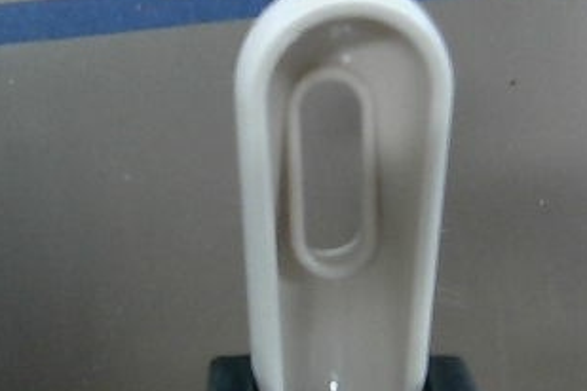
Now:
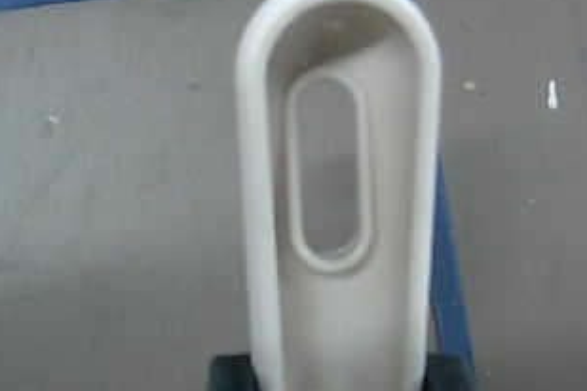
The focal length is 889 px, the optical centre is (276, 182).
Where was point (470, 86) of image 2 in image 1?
out of view
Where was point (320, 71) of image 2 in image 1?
moved
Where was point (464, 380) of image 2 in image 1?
on the gripper
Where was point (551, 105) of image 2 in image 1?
out of view
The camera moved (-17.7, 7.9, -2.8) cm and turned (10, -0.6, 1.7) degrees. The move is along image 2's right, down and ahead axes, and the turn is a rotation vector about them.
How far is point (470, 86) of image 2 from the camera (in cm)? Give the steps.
Match in image 1: out of view, so can't triangulate
Estimated depth ~ 24.3 cm
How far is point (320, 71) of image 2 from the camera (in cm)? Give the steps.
Match in image 1: it moved, so can't triangulate
Estimated depth ~ 15.5 cm
